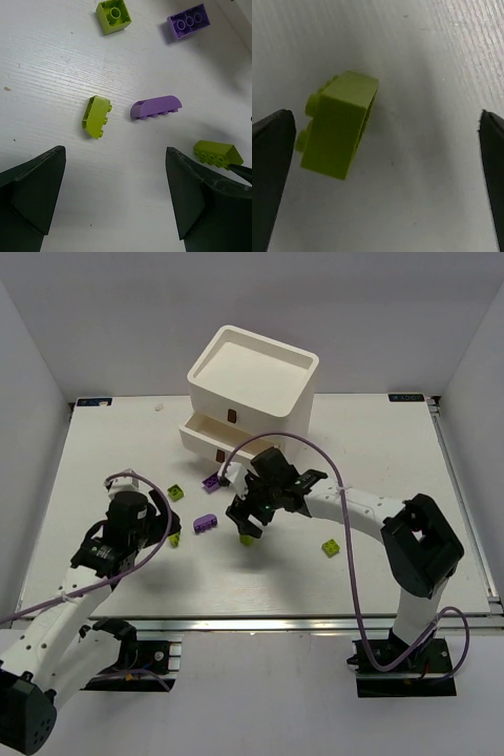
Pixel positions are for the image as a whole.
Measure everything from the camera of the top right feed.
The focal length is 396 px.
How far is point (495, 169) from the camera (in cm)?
12.7
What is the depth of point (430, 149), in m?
0.219
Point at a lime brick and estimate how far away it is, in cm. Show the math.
Pixel: (338, 123)
Opposite edges: (305, 112), (364, 130)
Size in the image = sqrt((364 - 305)^2 + (130 - 112)^2) = 62 px
Real size ≈ 2.5 cm
Depth = focal length * real size / size in the image = 396 * 2.5 / 62 = 16.0 cm
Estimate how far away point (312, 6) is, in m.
0.208
